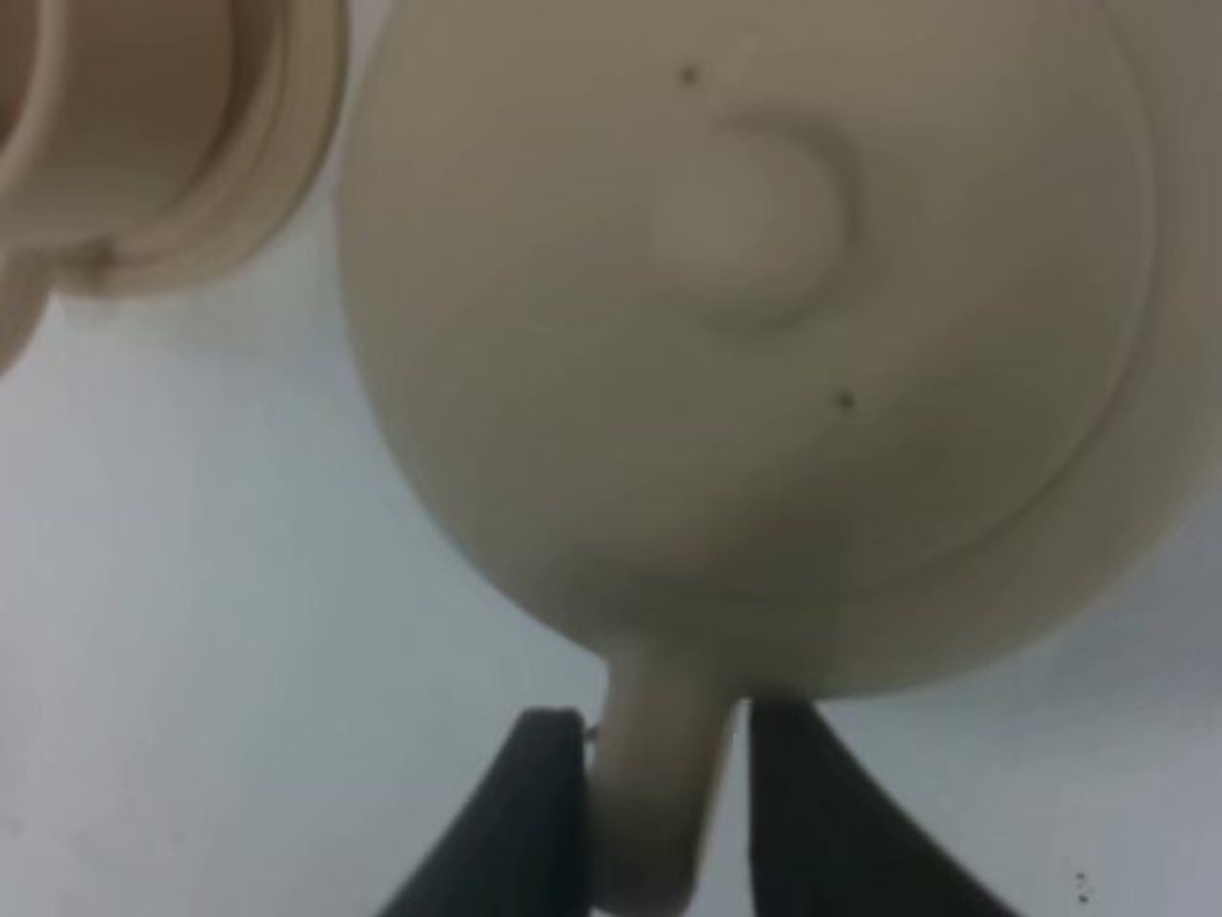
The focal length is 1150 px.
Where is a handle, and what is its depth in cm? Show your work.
Pixel: (659, 753)
Edges: (590, 774), (710, 797)
Size in pixels = sqrt((710 - 590)^2 + (797 - 774)^2) = 122 px
Physical size ≈ 1.2 cm
Distance = focal length * physical size / size in pixels = 1150 * 1.2 / 122 = 11.3 cm
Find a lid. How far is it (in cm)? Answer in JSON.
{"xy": [749, 297], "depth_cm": 11.7}
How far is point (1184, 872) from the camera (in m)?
0.15
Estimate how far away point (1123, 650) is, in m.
0.15
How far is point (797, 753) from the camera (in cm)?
10.1
